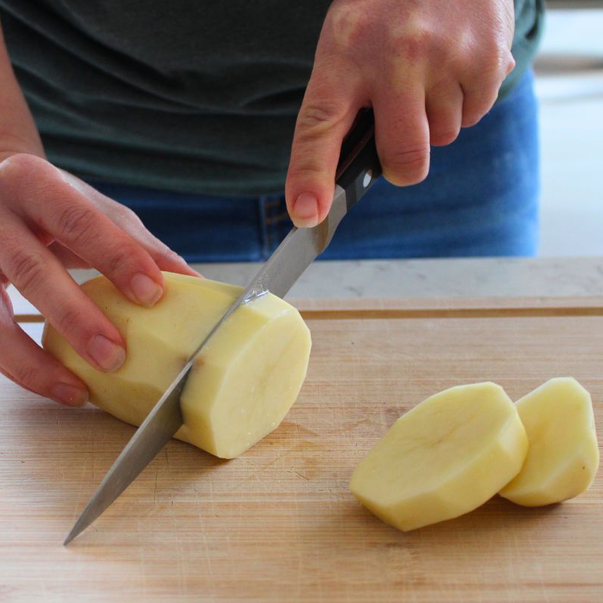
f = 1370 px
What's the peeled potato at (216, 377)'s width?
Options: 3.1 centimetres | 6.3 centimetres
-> 6.3 centimetres
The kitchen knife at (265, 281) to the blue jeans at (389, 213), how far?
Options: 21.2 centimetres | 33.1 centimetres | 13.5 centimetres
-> 21.2 centimetres
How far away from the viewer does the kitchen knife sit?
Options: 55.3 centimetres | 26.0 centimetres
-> 55.3 centimetres
